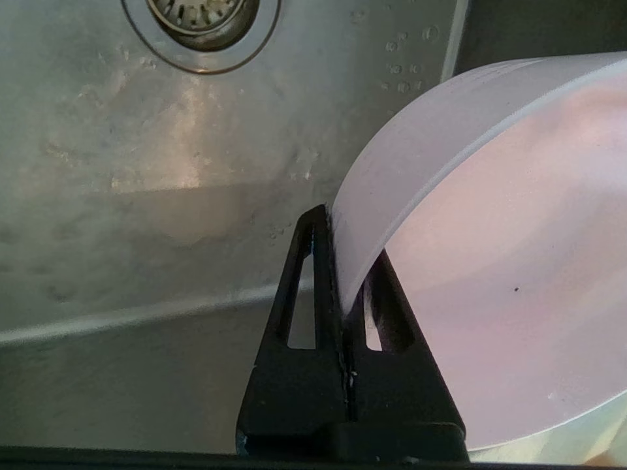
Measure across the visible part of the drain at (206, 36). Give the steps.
True size ~ 9.6 cm
Edge pixels: (141, 36), (268, 36)
Apparent size = 268 - 141 = 127 px
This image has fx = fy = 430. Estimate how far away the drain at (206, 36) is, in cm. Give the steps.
Distance from the camera = focal length * true size / apparent size = 430 * 9.6 / 127 = 32.5 cm
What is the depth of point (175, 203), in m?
0.354
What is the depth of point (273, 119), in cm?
36.2
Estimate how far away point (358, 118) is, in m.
0.400
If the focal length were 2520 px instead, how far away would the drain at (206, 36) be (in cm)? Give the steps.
Distance from the camera = focal length * true size / apparent size = 2520 * 9.6 / 127 = 190.5 cm
